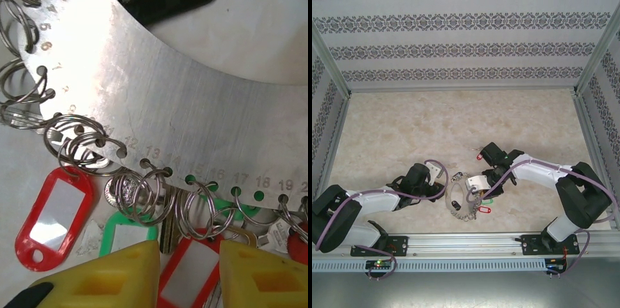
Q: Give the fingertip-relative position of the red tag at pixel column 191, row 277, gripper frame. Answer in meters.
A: right by 0.000 m; down by 0.031 m; forward by 0.016 m
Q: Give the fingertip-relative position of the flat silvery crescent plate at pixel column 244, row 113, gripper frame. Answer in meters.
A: right by 0.024 m; up by 0.035 m; forward by 0.046 m
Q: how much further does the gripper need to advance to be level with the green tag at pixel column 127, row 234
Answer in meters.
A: 0.023 m
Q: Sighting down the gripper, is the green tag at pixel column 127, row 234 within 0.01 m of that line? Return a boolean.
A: false
